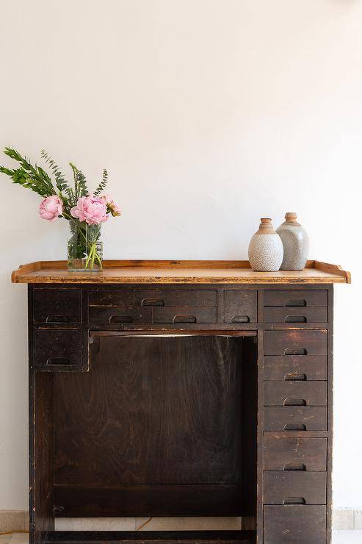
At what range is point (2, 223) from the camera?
91.7 inches

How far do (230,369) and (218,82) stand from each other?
1.27 metres

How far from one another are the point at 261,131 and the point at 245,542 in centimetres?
173

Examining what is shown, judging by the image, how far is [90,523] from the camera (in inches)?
94.0

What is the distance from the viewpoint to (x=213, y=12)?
2301 millimetres

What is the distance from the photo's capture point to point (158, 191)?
2.34 m

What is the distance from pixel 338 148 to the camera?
92.5 inches

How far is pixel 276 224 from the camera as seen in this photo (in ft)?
7.70

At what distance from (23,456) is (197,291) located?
116cm

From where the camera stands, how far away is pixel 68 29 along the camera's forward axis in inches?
90.3

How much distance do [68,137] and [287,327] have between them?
1.24 meters

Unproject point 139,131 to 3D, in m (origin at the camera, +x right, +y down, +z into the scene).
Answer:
(-0.18, -0.62, 2.32)

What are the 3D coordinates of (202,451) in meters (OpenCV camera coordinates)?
(0.10, 0.81, 2.38)

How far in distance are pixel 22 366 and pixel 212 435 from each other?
909 mm

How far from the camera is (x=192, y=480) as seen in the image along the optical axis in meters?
2.39

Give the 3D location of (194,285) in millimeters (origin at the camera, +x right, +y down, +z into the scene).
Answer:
(49, 50, 1938)

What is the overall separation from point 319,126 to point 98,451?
5.76 feet

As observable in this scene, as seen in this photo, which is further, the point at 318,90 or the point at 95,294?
the point at 318,90

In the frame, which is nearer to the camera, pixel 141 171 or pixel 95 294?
pixel 95 294

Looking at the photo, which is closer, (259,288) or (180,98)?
(259,288)

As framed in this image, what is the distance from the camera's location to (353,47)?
2.33 meters
